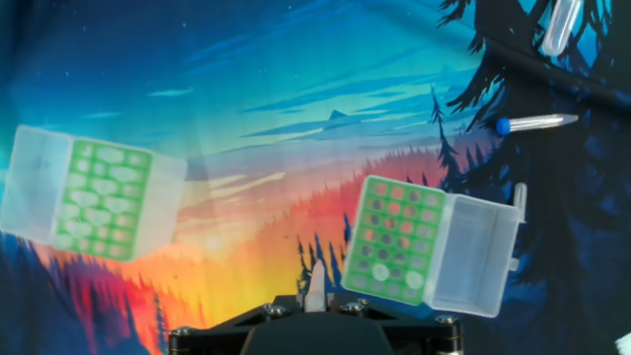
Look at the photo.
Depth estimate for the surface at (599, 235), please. It's roughly 23.5 in from the lens.
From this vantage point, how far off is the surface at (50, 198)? 23.4 in, roughly.
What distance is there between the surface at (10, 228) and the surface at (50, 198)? Somewhere around 2.6 in.
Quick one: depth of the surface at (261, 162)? It's 24.2 in away.
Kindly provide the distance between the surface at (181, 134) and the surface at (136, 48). Looks like 5.3 in.
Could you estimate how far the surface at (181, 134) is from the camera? Depth: 24.3 in.
